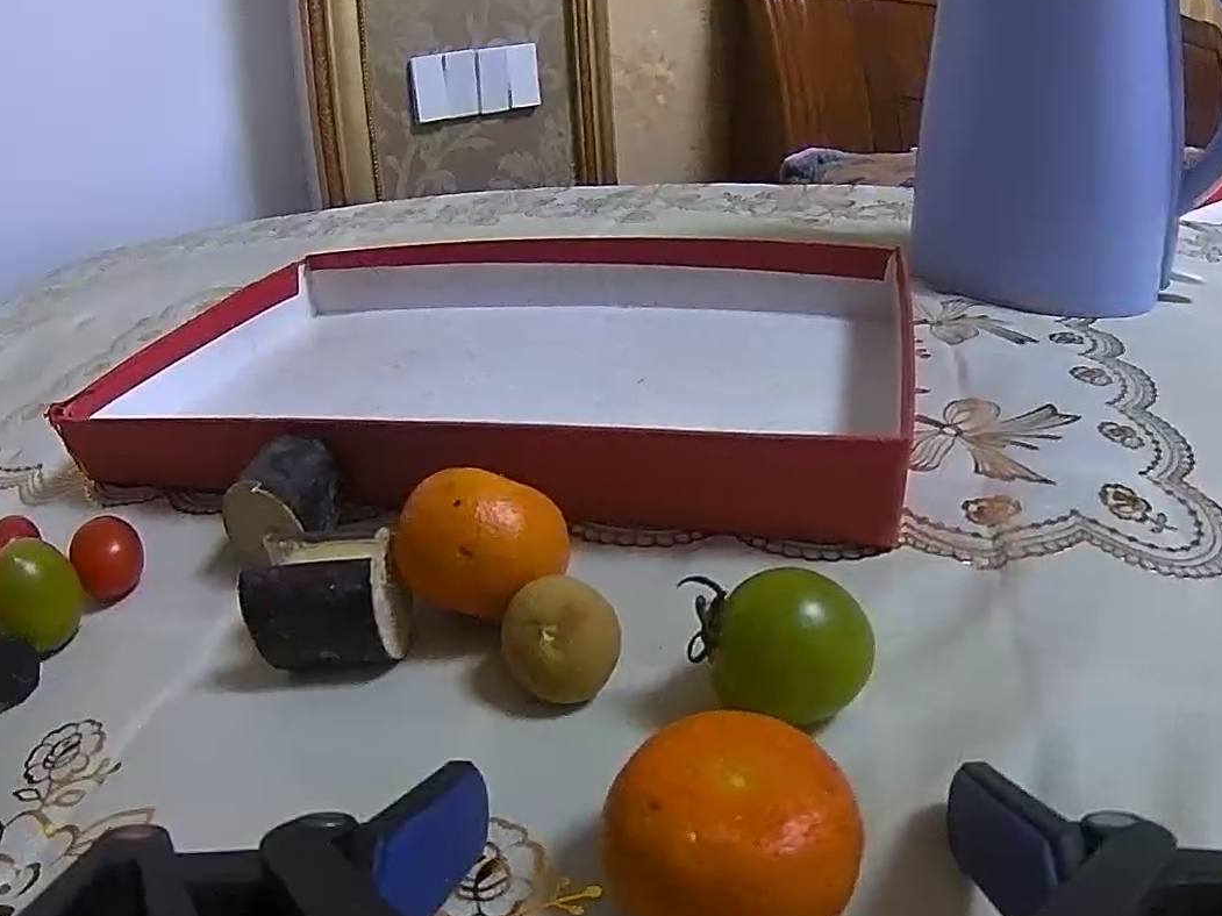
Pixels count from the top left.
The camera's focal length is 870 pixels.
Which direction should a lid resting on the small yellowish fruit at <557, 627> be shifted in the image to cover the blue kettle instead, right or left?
right
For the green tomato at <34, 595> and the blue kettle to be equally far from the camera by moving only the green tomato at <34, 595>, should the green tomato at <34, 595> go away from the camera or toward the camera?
away from the camera
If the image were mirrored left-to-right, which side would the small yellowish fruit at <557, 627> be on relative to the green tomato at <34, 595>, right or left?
left
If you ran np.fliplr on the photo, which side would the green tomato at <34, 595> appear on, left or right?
right
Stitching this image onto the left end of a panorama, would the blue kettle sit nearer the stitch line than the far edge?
yes
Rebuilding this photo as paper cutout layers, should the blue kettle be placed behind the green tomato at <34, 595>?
yes
